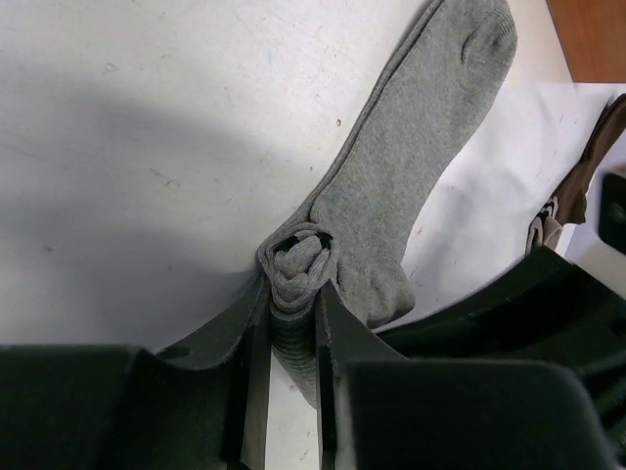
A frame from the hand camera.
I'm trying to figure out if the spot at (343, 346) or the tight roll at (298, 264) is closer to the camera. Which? spot at (343, 346)
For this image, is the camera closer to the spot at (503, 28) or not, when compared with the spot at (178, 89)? no
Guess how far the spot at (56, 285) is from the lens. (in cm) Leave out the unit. 10
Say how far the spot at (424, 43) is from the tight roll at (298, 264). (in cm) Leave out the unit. 12
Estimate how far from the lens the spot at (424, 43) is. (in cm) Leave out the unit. 17
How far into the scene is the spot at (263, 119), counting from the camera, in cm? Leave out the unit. 13
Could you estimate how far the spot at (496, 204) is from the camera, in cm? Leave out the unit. 31
